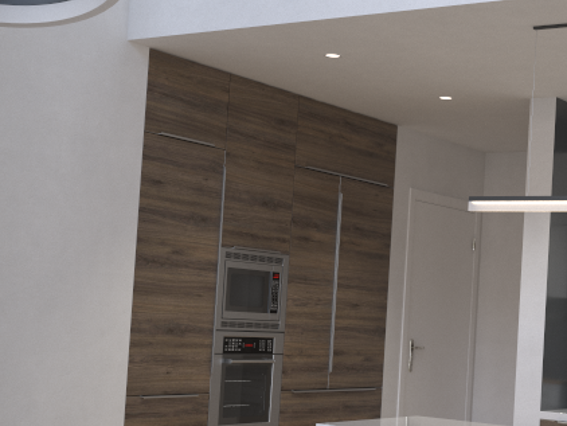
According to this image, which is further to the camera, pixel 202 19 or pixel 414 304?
pixel 414 304

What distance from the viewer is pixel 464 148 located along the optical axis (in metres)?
8.21

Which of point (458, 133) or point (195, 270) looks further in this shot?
point (458, 133)

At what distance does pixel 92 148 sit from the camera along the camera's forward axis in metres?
5.44

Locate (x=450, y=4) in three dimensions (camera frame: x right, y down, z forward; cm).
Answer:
(64, -80, 458)

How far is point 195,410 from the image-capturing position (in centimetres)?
599

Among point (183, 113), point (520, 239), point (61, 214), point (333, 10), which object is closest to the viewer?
point (333, 10)

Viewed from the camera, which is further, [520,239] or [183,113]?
[520,239]

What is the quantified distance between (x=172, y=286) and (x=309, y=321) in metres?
1.17

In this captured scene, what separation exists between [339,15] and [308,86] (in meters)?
1.55

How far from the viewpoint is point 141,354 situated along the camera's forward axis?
18.7 ft

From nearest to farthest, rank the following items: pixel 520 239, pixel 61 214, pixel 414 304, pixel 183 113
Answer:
pixel 61 214
pixel 183 113
pixel 414 304
pixel 520 239

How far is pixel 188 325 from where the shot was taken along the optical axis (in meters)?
5.95

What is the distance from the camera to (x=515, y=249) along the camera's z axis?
27.0 feet

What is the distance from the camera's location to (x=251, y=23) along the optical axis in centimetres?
517

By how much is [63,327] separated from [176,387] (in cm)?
81

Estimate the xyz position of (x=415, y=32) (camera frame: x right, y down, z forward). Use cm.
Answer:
(56, -76, 505)

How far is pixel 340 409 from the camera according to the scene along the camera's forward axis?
701 cm

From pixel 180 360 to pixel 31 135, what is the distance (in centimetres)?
141

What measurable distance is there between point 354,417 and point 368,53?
100 inches

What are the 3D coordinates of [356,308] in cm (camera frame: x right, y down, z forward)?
(44, 57, 715)

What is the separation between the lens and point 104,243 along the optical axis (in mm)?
5497

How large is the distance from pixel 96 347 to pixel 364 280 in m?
2.23
